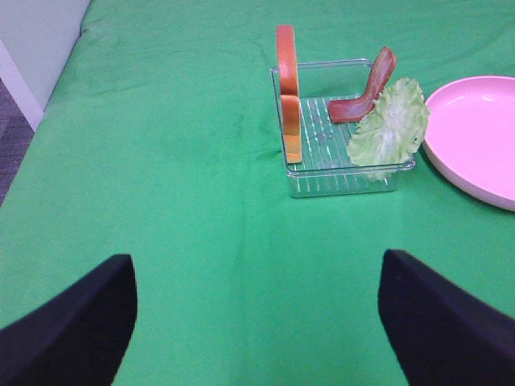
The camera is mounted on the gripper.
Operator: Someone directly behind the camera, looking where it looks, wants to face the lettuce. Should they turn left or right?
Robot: right
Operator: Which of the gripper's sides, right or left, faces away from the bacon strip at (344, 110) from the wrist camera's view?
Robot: left
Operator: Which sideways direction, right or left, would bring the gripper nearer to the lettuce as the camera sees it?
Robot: right
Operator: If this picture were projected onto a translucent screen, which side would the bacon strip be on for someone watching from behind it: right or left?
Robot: left
